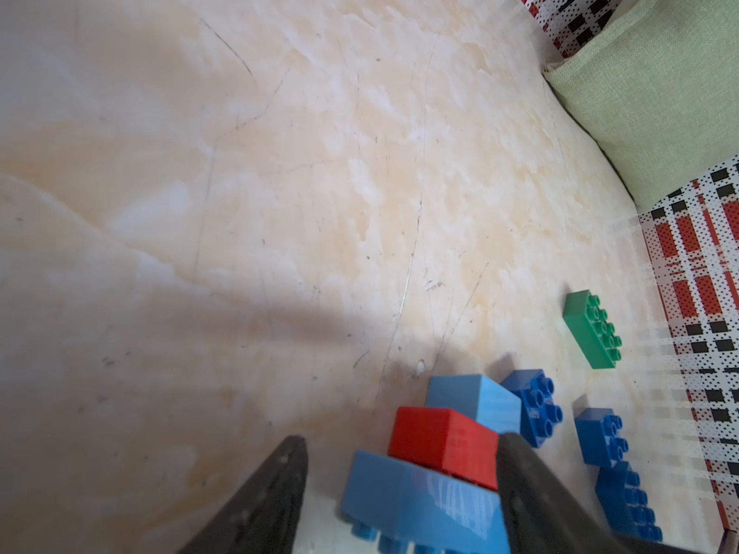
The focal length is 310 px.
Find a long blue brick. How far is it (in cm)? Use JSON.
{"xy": [471, 395], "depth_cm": 13.6}
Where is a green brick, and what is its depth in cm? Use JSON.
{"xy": [585, 318], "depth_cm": 26.6}
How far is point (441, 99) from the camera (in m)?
0.230
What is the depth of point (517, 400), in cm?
15.2
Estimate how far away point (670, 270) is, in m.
0.624
